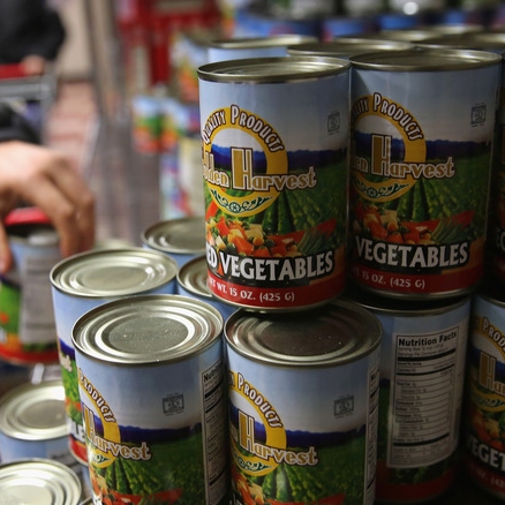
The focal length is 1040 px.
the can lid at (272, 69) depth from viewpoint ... 540 mm
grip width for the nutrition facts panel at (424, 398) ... 36 mm
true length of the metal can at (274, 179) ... 119 mm
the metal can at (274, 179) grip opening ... 67 mm
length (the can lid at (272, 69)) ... 76 mm
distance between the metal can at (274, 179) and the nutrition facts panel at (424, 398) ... 145 mm
